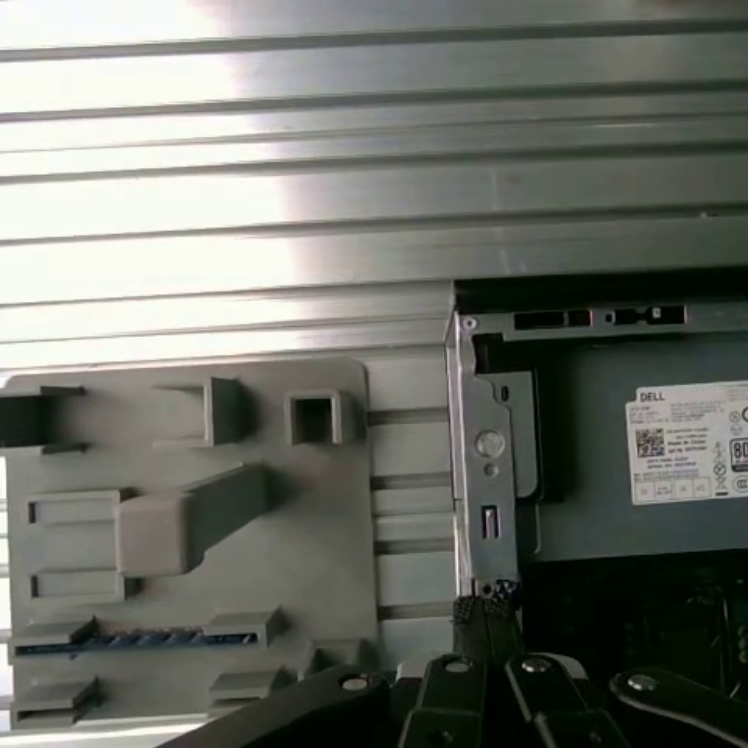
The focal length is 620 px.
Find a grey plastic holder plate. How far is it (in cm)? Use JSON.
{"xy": [299, 561], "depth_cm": 37.1}
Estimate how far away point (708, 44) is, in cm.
39.0
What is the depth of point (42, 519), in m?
0.36
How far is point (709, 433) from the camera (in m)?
0.23
